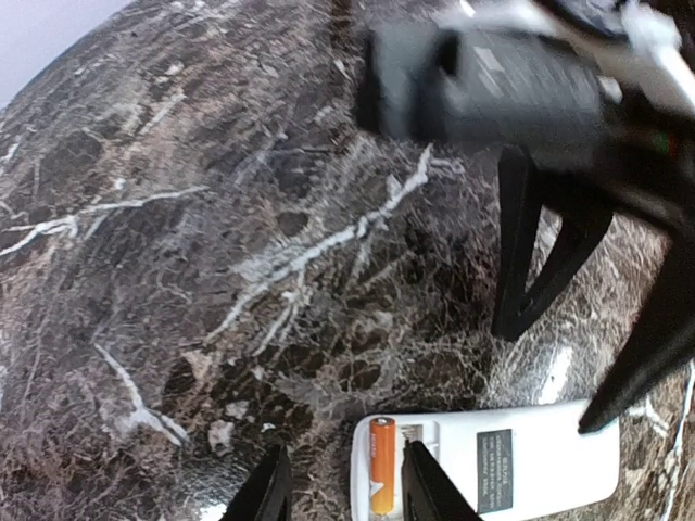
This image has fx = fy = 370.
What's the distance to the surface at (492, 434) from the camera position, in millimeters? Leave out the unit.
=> 137
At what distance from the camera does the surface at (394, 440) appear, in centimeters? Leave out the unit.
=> 13
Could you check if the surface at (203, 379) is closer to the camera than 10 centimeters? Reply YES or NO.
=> NO
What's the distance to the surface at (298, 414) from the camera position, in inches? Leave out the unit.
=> 6
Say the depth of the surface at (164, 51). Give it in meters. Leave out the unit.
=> 0.25
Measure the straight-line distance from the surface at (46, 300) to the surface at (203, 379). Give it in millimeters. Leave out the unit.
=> 115
